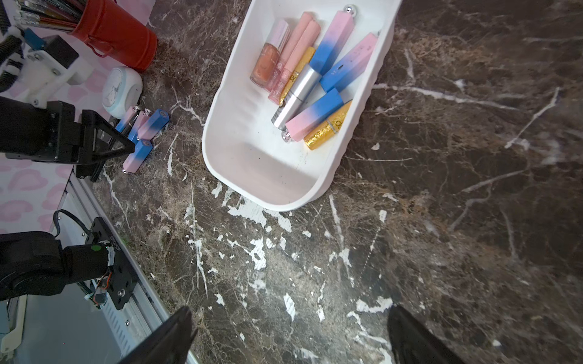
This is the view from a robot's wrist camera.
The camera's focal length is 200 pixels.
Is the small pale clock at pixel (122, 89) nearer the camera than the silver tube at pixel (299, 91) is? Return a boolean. False
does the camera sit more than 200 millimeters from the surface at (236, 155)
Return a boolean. True
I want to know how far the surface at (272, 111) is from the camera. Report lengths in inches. Around 11.3 inches
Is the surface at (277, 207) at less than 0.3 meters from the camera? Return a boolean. True
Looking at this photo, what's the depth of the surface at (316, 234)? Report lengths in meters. Around 0.239 meters
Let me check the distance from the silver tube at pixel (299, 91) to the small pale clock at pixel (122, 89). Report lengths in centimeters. Around 40.7 centimeters
